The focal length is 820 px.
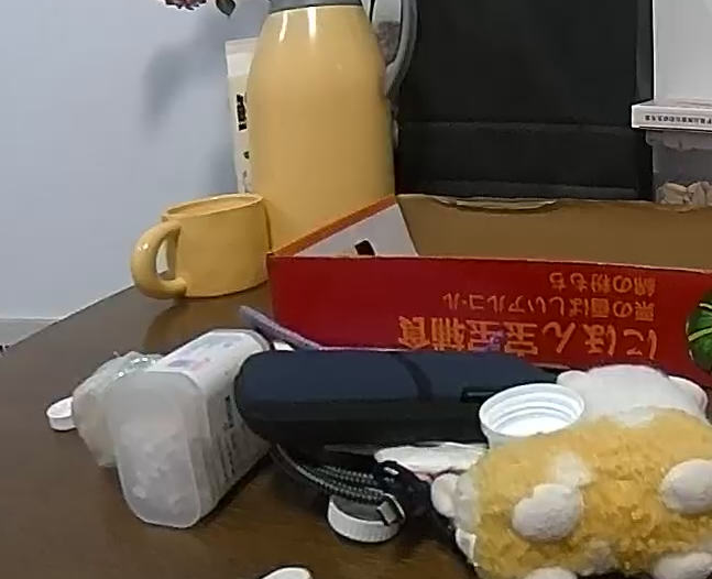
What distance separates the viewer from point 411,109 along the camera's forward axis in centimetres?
86.0

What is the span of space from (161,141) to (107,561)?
35.98 inches

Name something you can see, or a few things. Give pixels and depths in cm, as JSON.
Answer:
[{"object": "yellow plush toy", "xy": [612, 500], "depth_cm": 25.0}, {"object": "red cardboard box", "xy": [546, 324], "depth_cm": 45.4}, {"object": "dark pouch", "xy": [381, 390], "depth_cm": 32.6}]

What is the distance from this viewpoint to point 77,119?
122.7cm

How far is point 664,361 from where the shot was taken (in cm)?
43.2

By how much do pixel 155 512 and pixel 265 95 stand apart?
49.0 centimetres

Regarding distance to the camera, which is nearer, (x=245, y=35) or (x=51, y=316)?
(x=245, y=35)

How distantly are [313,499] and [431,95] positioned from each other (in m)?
0.579

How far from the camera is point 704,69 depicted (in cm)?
80.6

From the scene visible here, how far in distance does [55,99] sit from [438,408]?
1116 mm

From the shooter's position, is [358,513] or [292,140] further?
[292,140]

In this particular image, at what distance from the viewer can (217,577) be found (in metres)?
0.305

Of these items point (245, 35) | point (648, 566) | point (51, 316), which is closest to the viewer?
point (648, 566)

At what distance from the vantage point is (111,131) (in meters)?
1.199

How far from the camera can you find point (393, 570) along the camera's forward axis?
29.5 cm

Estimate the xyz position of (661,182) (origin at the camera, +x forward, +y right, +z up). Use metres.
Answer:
(0.744, 0.285, 0.110)

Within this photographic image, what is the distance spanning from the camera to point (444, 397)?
1.071 ft

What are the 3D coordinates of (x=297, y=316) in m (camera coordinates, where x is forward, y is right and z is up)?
(0.521, -0.037, -0.016)
